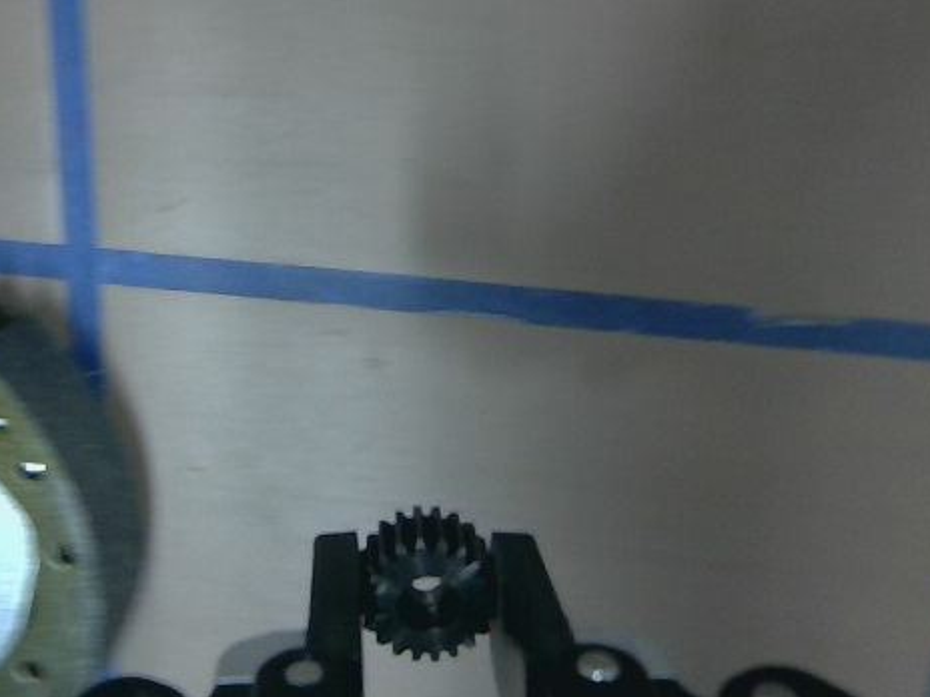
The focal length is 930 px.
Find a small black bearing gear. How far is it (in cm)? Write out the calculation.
Location: (429, 565)
Opposite edges: (428, 513), (428, 653)
Size in the image = 653 − 513 = 140 px
Physical size ≈ 2.3 cm
Depth = focal length × physical size / size in the image = 930 × 2.3 / 140 = 15.3 cm
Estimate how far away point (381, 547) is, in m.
0.150
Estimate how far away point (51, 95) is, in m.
0.245
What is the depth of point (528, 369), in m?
0.245
